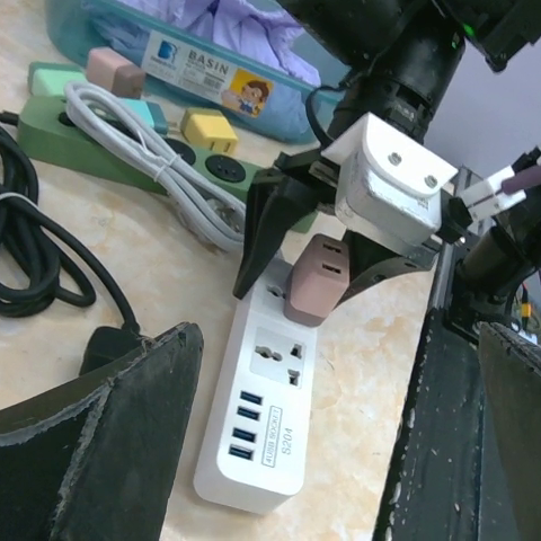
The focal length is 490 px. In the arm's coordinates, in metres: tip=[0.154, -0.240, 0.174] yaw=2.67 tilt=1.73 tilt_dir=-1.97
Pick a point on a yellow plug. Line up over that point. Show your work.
Yellow plug: pixel (209, 134)
Going straight down, the gripper lands at: (202, 536)
Gap right in the image ≈ -0.076 m
Gap up in the image ≈ 0.335 m
Image right, in the arm's axes = (cos(yaw), sin(yaw)) = (cos(2.67), sin(2.67)) = (-0.891, 0.454)
Image up, in the arm's axes = (-sin(yaw), cos(yaw)) = (-0.454, -0.891)
Move = gap right × image right + gap up × image up = -0.076 × (-0.891, 0.454) + 0.335 × (-0.454, -0.891) = (-0.084, -0.333) m
Goal = tip + move = (0.154, -0.240) + (-0.084, -0.333) = (0.070, -0.573) m
Distance to move = √((-0.084)² + (-0.333)²) = 0.343 m
Lined up to begin with (within 0.02 m)? 0.343 ≥ 0.02, so no
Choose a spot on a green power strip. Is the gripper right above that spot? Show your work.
Green power strip: pixel (56, 143)
Going straight down, the gripper lands at: (202, 536)
Gap right in the image ≈ -0.171 m
Gap up in the image ≈ 0.237 m
Image right, in the arm's axes = (cos(yaw), sin(yaw)) = (cos(2.67), sin(2.67)) = (-0.891, 0.454)
Image up, in the arm's axes = (-sin(yaw), cos(yaw)) = (-0.454, -0.891)
Move = gap right × image right + gap up × image up = -0.171 × (-0.891, 0.454) + 0.237 × (-0.454, -0.891) = (0.045, -0.289) m
Goal = tip + move = (0.154, -0.240) + (0.045, -0.289) = (0.199, -0.529) m
Distance to move = √(0.045² + (-0.289)²) = 0.292 m
Lined up (within 0.02 m)? 0.292 ≥ 0.02, so no
